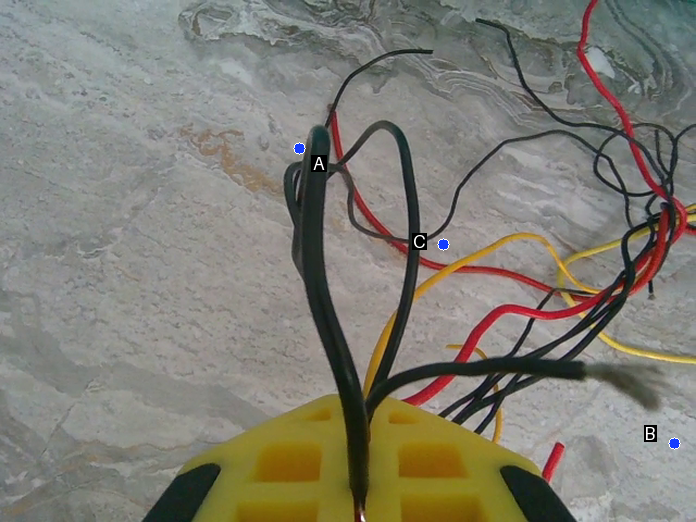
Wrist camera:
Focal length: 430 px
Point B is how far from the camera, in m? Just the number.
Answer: 0.212
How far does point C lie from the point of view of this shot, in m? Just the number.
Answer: 0.207
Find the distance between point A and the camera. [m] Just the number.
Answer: 0.201
